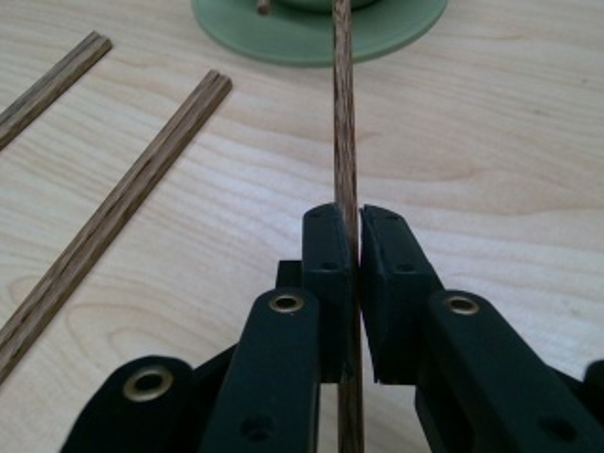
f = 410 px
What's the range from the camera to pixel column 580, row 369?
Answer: 13.5 centimeters
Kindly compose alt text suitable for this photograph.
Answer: A dark robotic gripper is positioned around a slender brown stick above a pale wood-grain surface.
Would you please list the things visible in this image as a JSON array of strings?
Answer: ["dark gripper", "brown sticks", "green dish", "light wood-grain surface"]
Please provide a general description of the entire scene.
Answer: A dark gripper with two jaws extends over a light wood-grain surface, with a thin brown stick positioned between its jaws. Further brown sticks, resembling chopsticks, lie to the left. A round green dish is partly visible at the top of the view.
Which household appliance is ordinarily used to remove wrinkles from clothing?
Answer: A clothes iron.
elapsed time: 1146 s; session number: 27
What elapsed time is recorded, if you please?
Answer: The recorded elapsed time is 1146 seconds.
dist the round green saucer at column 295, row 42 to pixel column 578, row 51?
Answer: 15.1 centimeters
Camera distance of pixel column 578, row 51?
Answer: 21.1 centimeters
